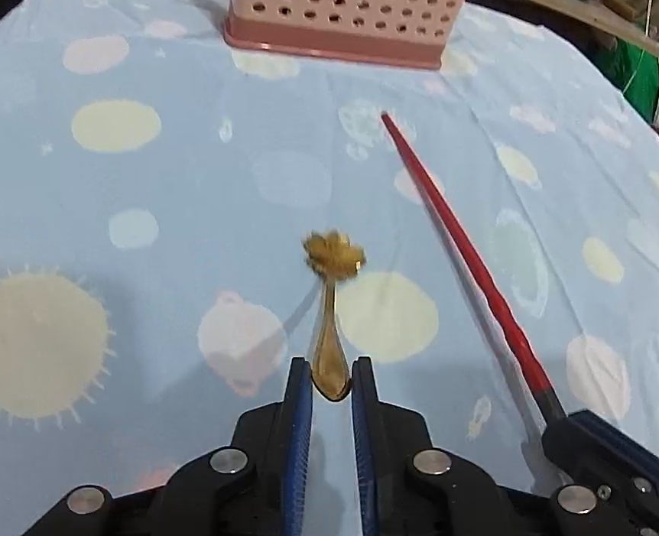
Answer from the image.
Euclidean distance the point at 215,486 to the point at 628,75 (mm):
1148
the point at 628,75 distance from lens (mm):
849
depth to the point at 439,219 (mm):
247
